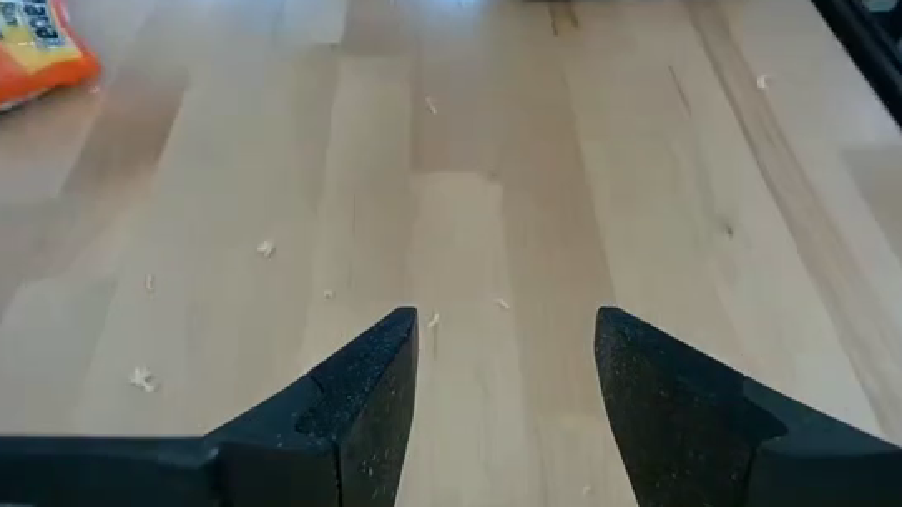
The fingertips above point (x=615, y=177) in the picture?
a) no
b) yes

a) no

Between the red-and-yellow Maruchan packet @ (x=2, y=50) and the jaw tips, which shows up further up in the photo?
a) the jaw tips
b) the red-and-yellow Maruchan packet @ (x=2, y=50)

b) the red-and-yellow Maruchan packet @ (x=2, y=50)

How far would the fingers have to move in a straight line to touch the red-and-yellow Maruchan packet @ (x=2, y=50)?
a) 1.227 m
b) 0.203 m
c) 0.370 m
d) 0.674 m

c) 0.370 m

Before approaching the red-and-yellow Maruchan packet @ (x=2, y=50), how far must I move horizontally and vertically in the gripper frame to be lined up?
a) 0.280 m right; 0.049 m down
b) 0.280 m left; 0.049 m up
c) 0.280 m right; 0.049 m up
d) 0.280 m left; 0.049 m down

b) 0.280 m left; 0.049 m up

